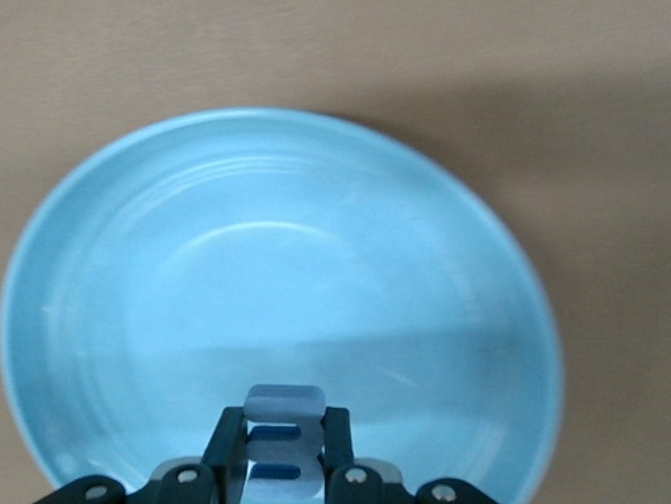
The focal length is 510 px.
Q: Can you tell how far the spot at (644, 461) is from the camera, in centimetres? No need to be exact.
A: The camera is 20 cm from the spot at (644, 461).
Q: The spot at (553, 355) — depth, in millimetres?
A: About 162 mm.
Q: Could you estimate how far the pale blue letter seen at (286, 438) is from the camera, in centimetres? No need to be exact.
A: 15 cm from the camera.
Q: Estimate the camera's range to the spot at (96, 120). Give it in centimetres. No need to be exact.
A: About 18 cm from the camera.
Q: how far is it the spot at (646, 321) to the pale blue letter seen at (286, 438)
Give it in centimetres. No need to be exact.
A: Roughly 13 cm in a straight line.
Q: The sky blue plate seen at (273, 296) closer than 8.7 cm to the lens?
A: No
